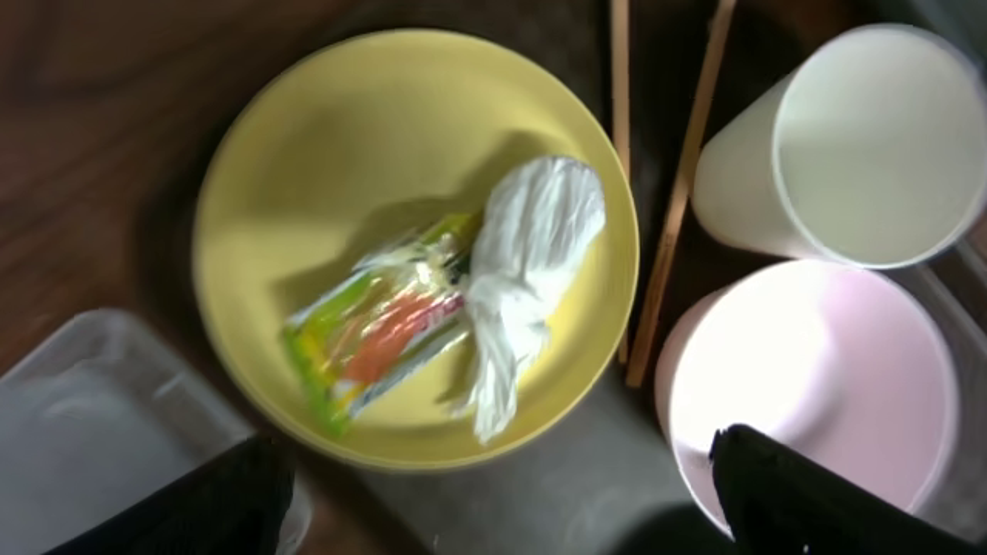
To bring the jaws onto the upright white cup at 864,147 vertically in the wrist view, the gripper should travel 1.4 inches up.
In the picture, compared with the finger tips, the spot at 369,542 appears lower.
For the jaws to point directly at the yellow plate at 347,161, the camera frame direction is up.
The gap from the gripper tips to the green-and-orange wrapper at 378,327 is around 4.9 inches.
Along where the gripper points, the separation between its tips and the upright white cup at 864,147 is 4.7 inches.
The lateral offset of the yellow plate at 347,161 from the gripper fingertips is 2.6 inches left.
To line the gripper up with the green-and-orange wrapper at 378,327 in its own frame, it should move 1.9 inches left and 1.5 inches down.
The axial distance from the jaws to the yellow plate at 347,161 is 6.1 inches.
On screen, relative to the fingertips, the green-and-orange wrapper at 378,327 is higher.
